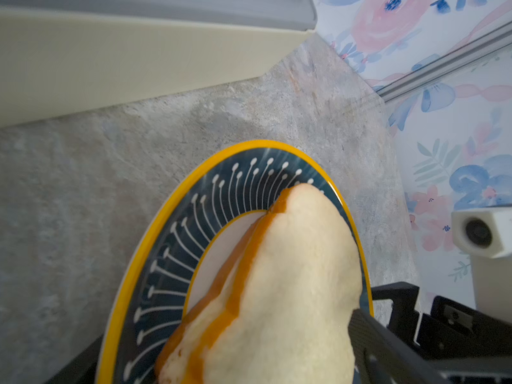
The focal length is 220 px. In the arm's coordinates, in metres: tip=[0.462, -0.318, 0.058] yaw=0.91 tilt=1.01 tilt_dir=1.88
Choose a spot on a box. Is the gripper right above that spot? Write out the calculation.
Box: pixel (79, 66)
Going straight down, the gripper lands at: (248, 316)
Error right in the image ≈ -0.075 m
Error up in the image ≈ 0.080 m
Image right, in the arm's axes = (cos(yaw), sin(yaw)) = (cos(0.91), sin(0.91)) = (0.614, 0.790)
Image up, in the arm's axes = (-sin(yaw), cos(yaw)) = (-0.790, 0.614)
Move = error right × image right + error up × image up = -0.075 × (0.614, 0.790) + 0.080 × (-0.790, 0.614) = (-0.109, -0.010) m
Target = tip + move = (0.462, -0.318) + (-0.109, -0.010) = (0.353, -0.328) m
Distance to move = √((-0.109)² + (-0.010)²) = 0.109 m
Lined up (within 0.02 m)? 0.109 ≥ 0.02, so no
